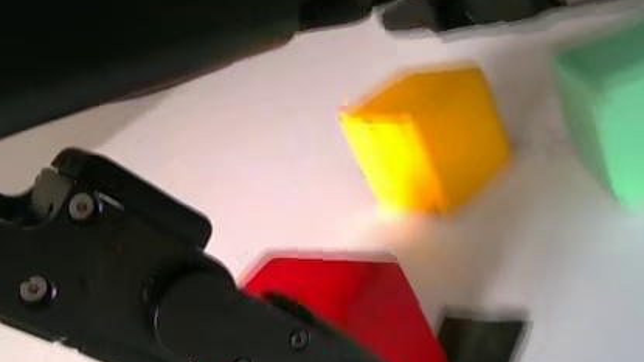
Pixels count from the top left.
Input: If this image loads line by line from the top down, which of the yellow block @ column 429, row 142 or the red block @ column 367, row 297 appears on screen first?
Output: the yellow block
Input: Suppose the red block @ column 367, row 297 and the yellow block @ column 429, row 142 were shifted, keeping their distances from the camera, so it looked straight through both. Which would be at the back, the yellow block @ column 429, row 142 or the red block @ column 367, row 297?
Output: the yellow block
